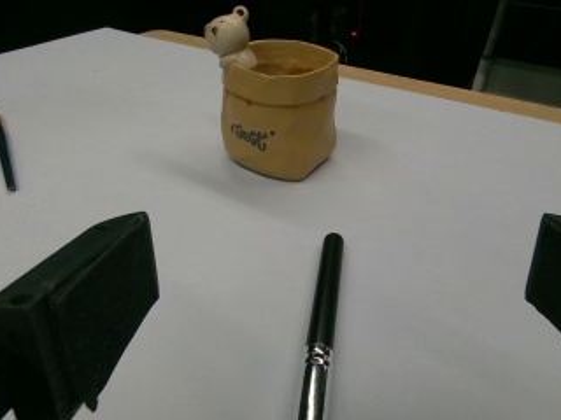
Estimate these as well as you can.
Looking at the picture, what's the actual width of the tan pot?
Around 7.5 centimetres
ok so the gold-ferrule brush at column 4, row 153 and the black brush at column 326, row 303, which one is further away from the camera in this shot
The gold-ferrule brush
